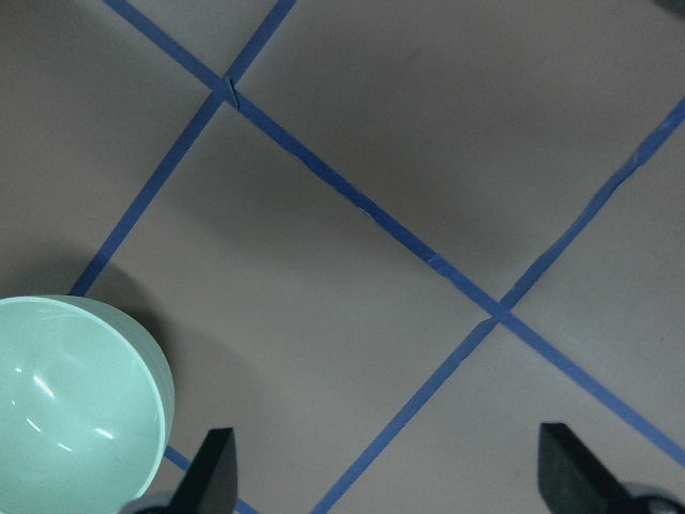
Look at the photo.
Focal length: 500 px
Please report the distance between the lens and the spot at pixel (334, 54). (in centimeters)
31.8
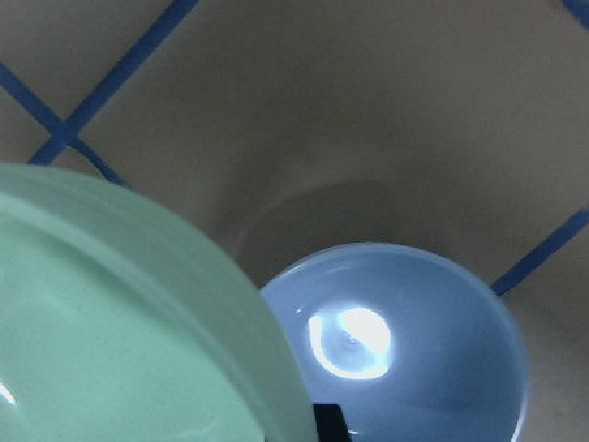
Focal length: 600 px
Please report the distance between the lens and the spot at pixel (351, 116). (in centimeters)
33.5
